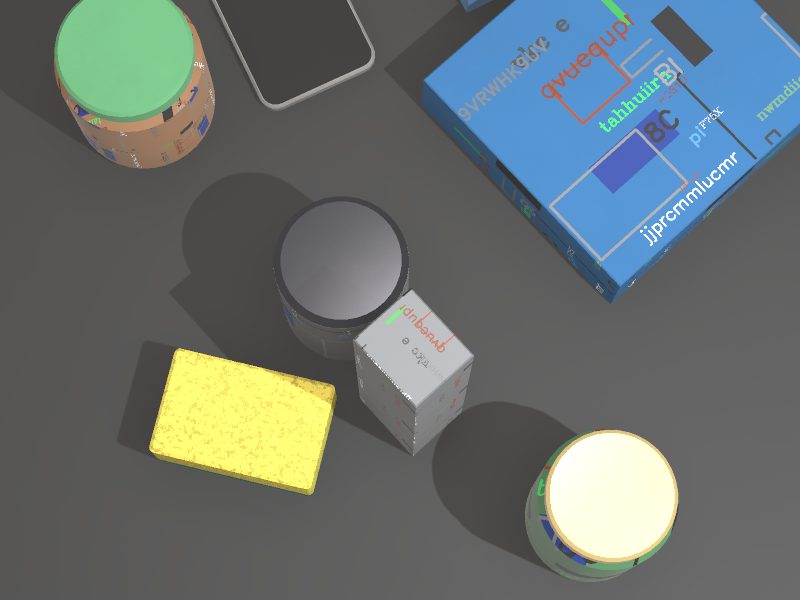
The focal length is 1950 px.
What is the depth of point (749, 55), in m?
1.145
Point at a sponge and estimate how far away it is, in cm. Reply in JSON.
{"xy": [244, 422], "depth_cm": 111.1}
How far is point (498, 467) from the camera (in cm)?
114.7
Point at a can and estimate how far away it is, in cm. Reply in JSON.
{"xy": [339, 272], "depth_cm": 105.8}
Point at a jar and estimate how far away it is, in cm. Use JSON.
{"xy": [601, 505], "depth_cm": 101.3}
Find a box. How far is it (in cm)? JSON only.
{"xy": [412, 371], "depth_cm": 96.2}
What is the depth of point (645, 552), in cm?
101.0
